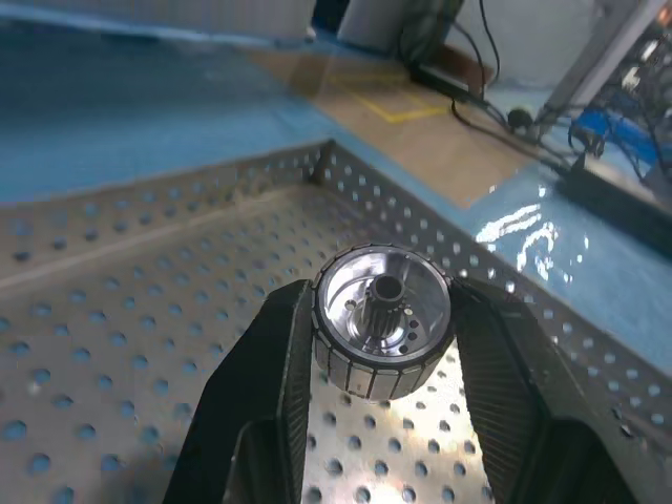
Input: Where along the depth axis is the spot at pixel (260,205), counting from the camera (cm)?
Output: 27.9
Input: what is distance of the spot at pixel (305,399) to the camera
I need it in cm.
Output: 8.0
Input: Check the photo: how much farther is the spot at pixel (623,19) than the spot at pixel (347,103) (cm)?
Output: 8.0
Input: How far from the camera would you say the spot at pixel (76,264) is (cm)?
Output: 18.8
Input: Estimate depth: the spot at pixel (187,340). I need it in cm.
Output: 18.2
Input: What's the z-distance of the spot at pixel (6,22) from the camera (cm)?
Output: 34.3
